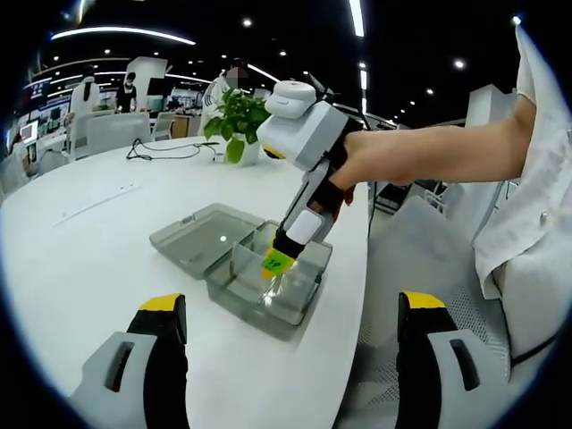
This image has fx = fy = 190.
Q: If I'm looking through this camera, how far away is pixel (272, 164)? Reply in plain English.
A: From where the picture was taken, pixel (272, 164) is about 32.6 inches away.
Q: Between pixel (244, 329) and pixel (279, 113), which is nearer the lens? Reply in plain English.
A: In the depth comparison of pixel (279, 113) and pixel (244, 329), the closer one is pixel (279, 113).
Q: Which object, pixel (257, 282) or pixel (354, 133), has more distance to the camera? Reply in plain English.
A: Between pixel (257, 282) and pixel (354, 133), the more distant from the lens is pixel (257, 282).
